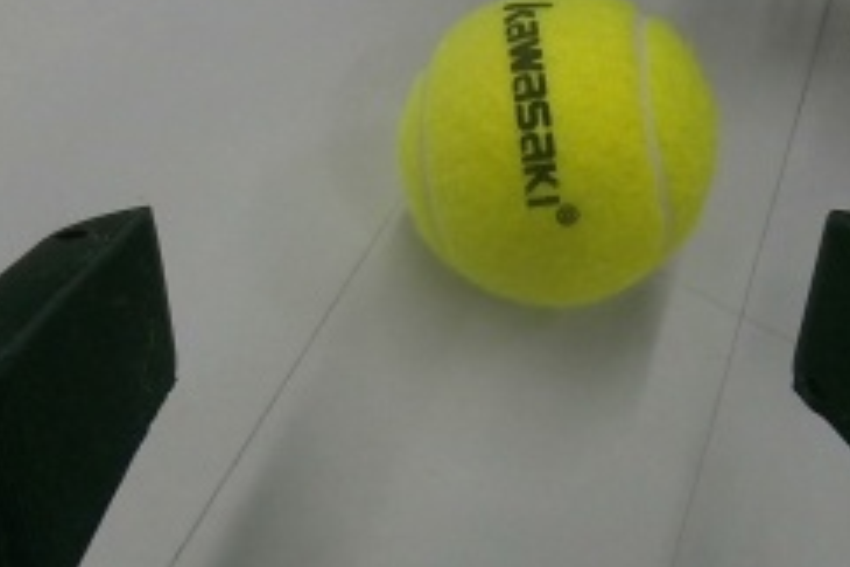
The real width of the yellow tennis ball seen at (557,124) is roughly 2.4 inches.
